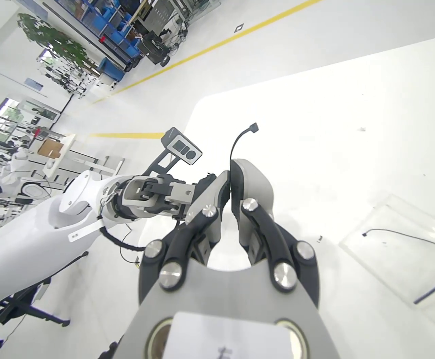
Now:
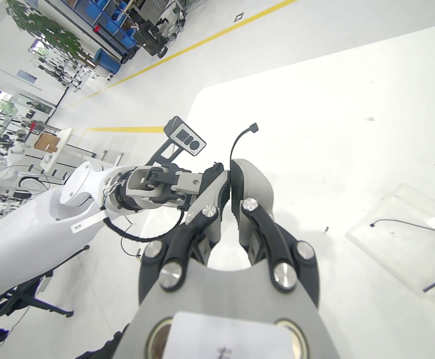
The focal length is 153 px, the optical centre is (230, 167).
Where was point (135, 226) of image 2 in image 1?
[135, 233]
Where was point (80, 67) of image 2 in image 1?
[85, 75]
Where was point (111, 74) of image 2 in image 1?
[115, 82]
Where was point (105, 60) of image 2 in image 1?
[109, 68]
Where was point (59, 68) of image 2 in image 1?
[65, 76]
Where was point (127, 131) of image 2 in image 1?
[129, 137]
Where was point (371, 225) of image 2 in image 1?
[364, 234]
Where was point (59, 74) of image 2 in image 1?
[65, 82]
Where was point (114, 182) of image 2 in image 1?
[112, 192]
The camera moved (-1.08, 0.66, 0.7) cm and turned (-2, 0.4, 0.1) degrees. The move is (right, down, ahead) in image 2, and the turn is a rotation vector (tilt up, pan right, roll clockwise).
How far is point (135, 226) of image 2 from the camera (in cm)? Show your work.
Same point in image 1: (135, 233)
Lens distortion: small
Without the rotation = (135, 233) rotated by (2, -0.4, -0.1) degrees = (135, 227)
Shift in y = 227 - 226 = 1 px, too small to triangulate
Estimated depth ≈ 165.7 cm
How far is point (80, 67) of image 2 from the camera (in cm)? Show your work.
Same point in image 1: (85, 75)
Lens distortion: small
Without the rotation = (85, 75) rotated by (2, -0.4, -0.1) degrees = (80, 67)
Shift in x = 80 - 80 = 0 px, too small to triangulate
Estimated depth ≈ 444.1 cm
